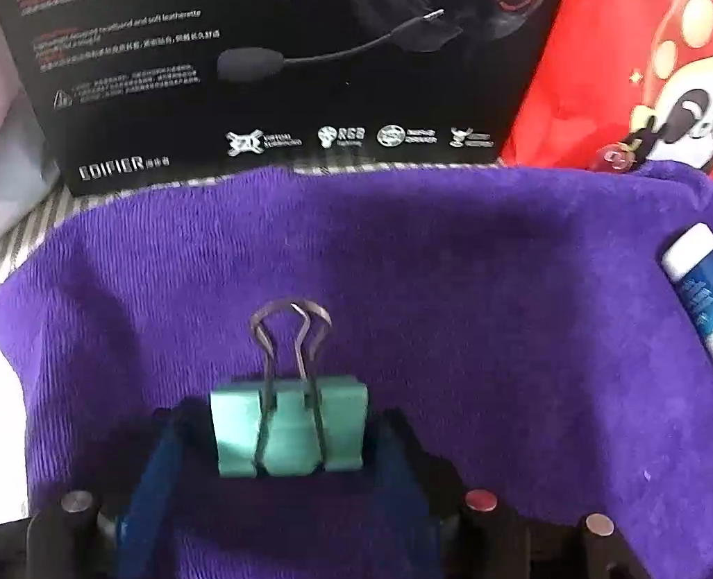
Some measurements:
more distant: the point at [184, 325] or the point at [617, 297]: the point at [617, 297]
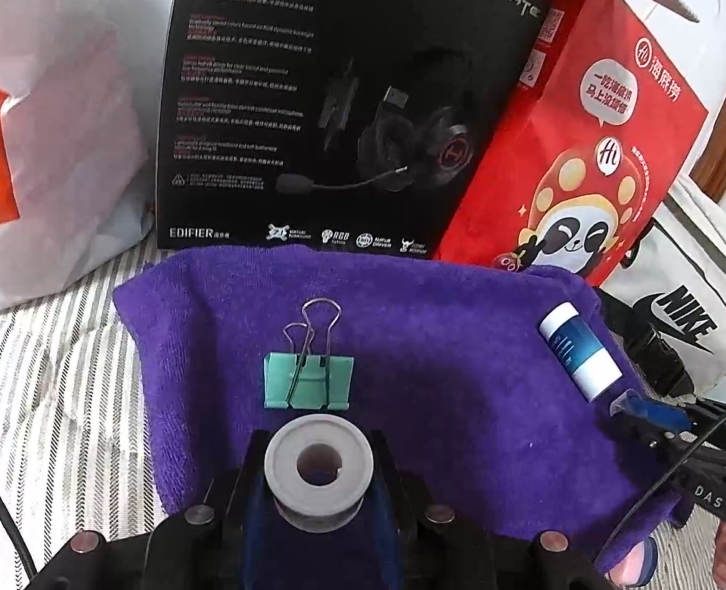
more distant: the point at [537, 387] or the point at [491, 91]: the point at [537, 387]
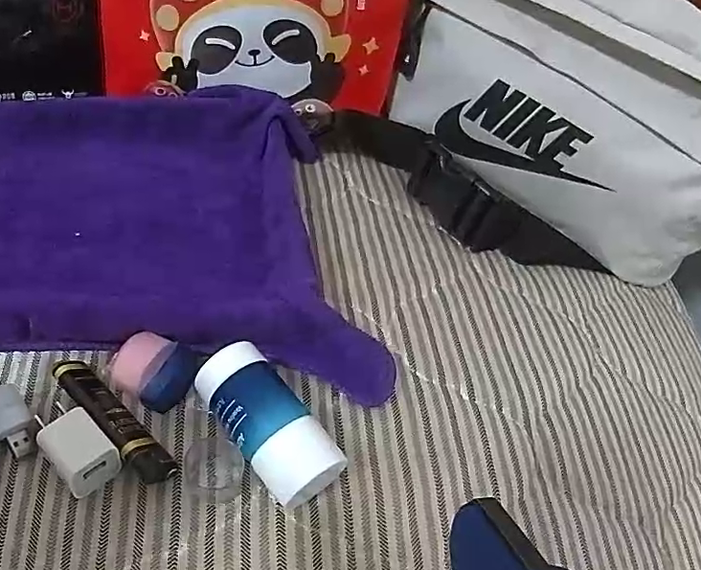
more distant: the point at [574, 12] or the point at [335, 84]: the point at [335, 84]
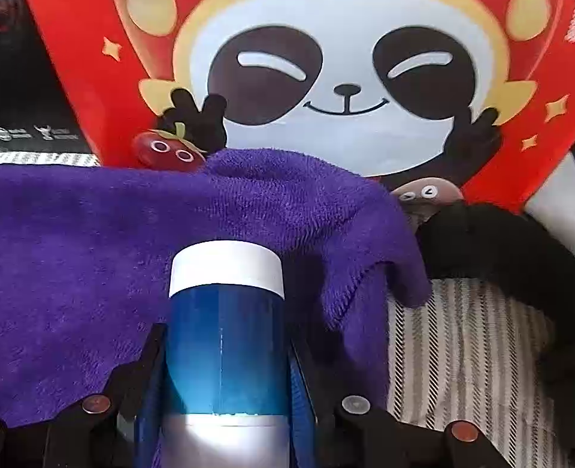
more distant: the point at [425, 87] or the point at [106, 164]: the point at [106, 164]
